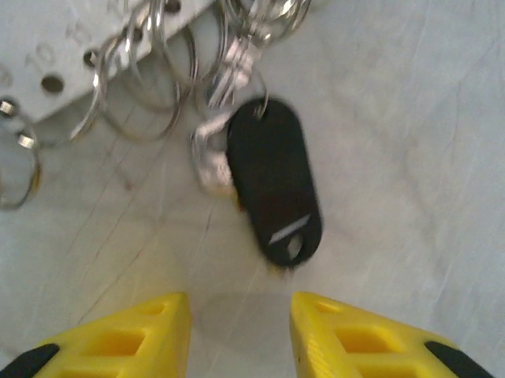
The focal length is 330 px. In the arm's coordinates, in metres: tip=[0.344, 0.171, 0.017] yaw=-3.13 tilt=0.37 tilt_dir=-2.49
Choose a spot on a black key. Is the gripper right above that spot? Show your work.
Black key: pixel (273, 181)
Where the gripper would land: (234, 299)
Gap right in the image ≈ 0.009 m
Gap up in the image ≈ 0.037 m
Image right, in the arm's axes = (cos(yaw), sin(yaw)) = (cos(-3.13), sin(-3.13)) = (-1.000, -0.012)
Image up, in the arm's axes = (-sin(yaw), cos(yaw)) = (0.012, -1.000)
Move = gap right × image right + gap up × image up = 0.009 × (-1.000, -0.012) + 0.037 × (0.012, -1.000) = (-0.009, -0.037) m
New position = tip + move = (0.344, 0.171) + (-0.009, -0.037) = (0.335, 0.134) m
Distance to move = √((-0.009)² + (-0.037)²) = 0.038 m
Lined up (within 0.02 m)? 0.038 ≥ 0.02, so no
